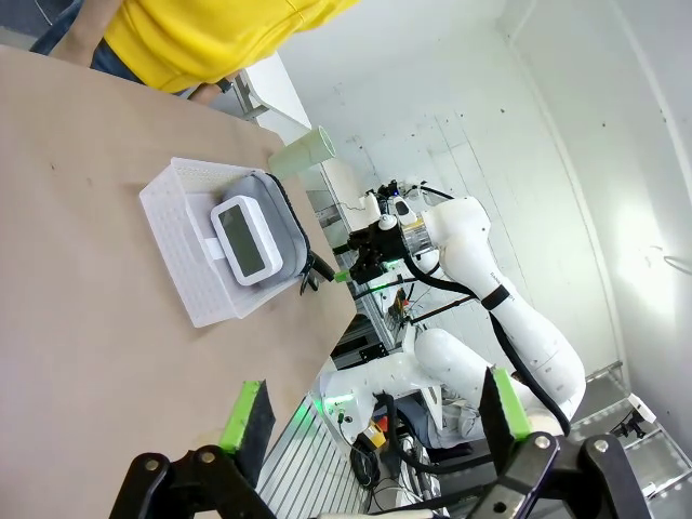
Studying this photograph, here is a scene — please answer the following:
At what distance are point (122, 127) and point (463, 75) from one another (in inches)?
131.85

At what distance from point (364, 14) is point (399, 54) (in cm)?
75.5

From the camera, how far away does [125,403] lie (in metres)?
0.33

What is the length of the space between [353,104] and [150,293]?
11.059 feet

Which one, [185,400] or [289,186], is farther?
[289,186]

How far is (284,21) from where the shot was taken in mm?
615

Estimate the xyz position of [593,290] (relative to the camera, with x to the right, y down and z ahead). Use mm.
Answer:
(2332, 235, 3193)

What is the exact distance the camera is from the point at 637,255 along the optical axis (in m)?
2.50

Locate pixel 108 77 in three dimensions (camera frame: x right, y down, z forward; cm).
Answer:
(-35.2, -27.9, 46.0)

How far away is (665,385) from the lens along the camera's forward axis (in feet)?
8.29

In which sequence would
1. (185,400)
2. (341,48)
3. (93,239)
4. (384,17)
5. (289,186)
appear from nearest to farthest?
(93,239)
(185,400)
(289,186)
(384,17)
(341,48)

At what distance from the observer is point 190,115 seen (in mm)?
668

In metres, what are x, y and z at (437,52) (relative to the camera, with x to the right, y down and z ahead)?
(0.831, -1.932, 3.137)

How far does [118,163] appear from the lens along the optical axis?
44.0 cm

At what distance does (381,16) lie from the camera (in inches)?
99.45

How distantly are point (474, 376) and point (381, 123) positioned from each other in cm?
296.1

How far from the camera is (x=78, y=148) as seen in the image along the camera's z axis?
374 mm

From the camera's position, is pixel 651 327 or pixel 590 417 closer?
pixel 651 327

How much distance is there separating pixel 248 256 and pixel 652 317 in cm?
333.4

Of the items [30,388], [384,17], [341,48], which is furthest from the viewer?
[341,48]

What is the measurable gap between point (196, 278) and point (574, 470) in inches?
17.88

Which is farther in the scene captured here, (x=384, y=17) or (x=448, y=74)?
(x=448, y=74)

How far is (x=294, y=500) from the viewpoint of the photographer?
698 millimetres
